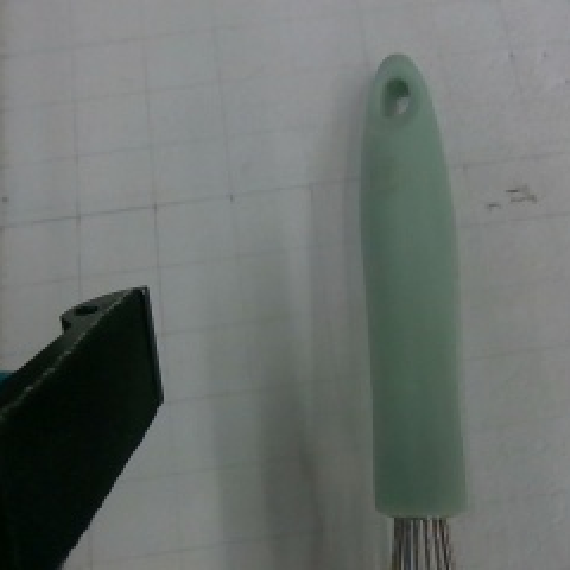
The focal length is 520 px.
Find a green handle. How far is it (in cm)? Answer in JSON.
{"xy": [412, 298], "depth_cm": 12.8}
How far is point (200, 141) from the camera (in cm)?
16.1
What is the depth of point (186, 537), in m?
0.14
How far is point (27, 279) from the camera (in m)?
0.15
